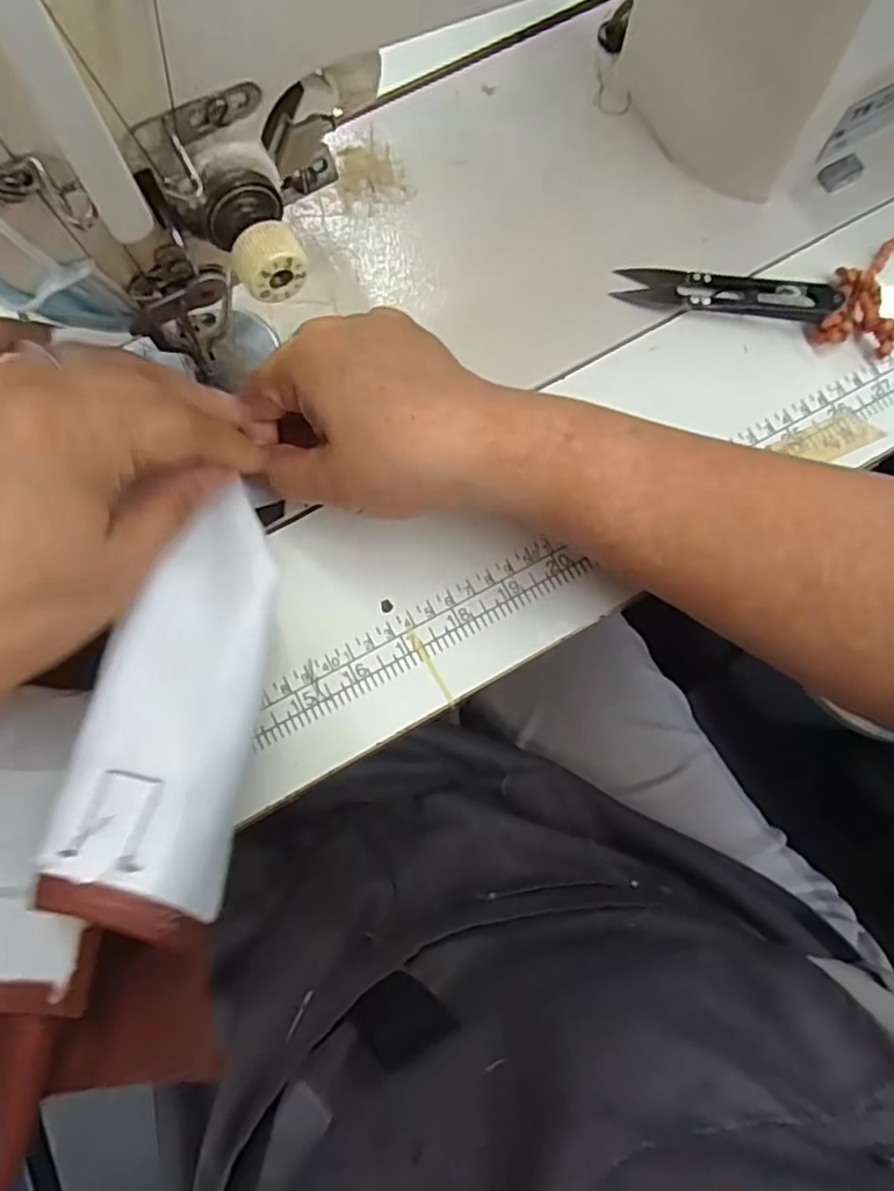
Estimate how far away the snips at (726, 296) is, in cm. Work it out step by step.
Edges: (615, 274), (844, 295)
Real size ≈ 10.9 cm
Apparent size = √((844 − 615)² + (295 − 274)²) = 230 px
Focal length ≈ 690 px
Distance = focal length × real size / apparent size = 690 × 10.9 / 230 = 32.7 cm
